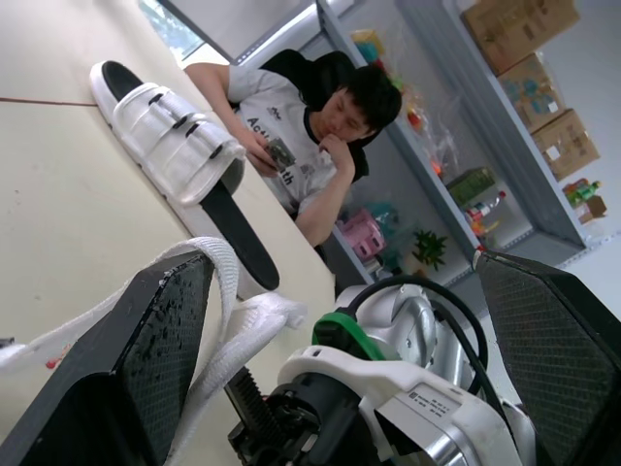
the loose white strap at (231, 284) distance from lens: 4.0 inches
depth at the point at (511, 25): 50.2 inches
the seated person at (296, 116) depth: 42.4 inches
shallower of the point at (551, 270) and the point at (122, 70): the point at (551, 270)
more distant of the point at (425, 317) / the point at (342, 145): the point at (342, 145)
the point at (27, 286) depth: 6.9 inches
